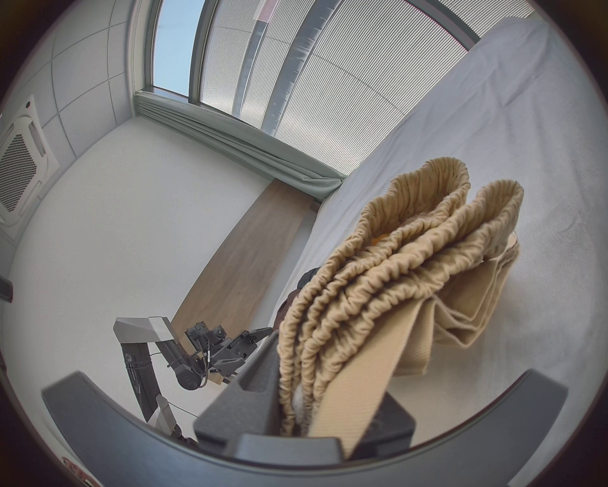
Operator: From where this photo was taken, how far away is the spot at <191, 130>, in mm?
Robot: Around 1134mm.
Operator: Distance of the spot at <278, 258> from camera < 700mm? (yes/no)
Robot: No.
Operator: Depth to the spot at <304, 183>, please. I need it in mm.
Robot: Around 1234mm.
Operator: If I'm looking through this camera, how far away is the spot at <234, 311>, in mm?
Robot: Around 841mm.
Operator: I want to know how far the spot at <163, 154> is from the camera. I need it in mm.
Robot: Around 1079mm.
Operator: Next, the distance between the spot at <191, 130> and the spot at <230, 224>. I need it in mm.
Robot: Around 1054mm.
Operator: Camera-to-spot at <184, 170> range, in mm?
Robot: Around 1107mm.
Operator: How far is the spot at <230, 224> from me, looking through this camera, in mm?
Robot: Around 1075mm.
